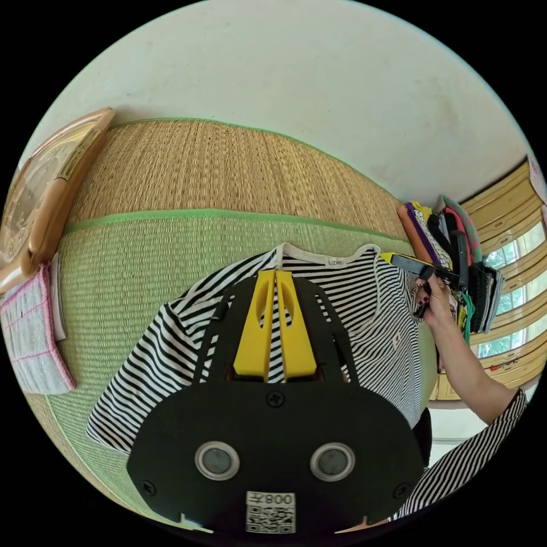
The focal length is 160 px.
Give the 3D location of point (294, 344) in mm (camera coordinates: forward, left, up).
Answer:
(72, -9, -32)

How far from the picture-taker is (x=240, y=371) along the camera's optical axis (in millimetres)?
62

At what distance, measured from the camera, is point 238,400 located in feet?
0.150

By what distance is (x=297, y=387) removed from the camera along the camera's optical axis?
0.050m

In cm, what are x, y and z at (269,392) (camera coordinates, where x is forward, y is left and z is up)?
(4.9, 0.2, -4.1)

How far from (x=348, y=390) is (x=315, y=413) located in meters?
0.015

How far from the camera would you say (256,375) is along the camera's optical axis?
61 mm

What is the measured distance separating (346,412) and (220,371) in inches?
2.07

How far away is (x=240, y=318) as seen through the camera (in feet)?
0.277

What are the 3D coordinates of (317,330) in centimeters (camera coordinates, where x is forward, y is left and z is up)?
(7.9, -2.2, -2.7)

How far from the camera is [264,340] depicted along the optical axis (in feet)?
0.245

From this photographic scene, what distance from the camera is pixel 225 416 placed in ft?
0.132

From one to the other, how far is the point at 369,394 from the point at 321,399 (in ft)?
0.066

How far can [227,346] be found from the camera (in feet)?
0.232

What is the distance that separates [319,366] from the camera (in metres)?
0.064
